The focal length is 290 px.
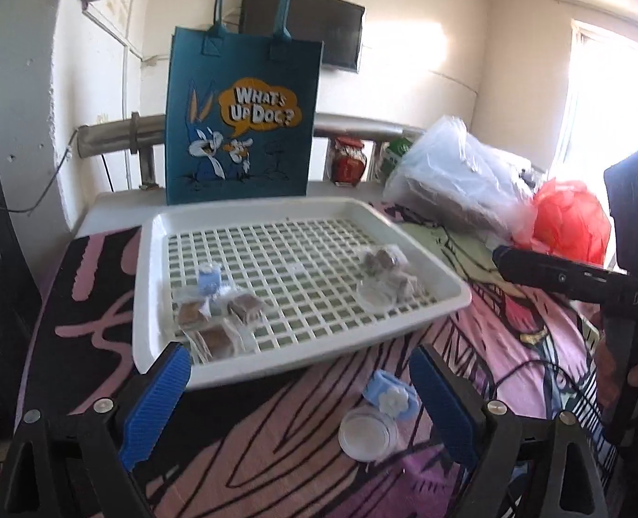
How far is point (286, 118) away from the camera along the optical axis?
0.458 metres

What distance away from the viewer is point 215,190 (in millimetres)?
463

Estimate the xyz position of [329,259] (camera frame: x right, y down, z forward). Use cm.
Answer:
(1.2, 0.0, 33.9)

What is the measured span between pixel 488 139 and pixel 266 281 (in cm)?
261.5

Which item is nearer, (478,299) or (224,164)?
(478,299)

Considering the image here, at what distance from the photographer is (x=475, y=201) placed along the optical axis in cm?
49.5

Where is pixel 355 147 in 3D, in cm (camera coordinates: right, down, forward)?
(8.2, -24.2, 59.6)

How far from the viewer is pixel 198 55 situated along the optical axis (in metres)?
0.333

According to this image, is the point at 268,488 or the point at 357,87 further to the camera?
the point at 357,87

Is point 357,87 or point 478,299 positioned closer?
point 478,299

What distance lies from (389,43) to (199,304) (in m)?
2.075

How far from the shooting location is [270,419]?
0.576ft

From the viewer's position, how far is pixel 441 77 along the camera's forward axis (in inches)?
72.05

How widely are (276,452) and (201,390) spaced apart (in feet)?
0.232

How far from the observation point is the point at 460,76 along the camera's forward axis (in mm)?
1897

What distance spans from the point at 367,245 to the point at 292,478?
296 mm

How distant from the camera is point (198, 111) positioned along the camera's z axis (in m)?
0.386

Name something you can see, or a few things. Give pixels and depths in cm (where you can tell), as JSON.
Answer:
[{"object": "clear round container", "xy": [367, 434]}, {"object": "blue cartoon tote bag", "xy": [245, 123], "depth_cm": 43.6}, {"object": "blue flower clip", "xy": [393, 401], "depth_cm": 18.1}, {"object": "white grid tray", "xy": [147, 307], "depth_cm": 19.2}, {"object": "red bag", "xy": [572, 222]}]
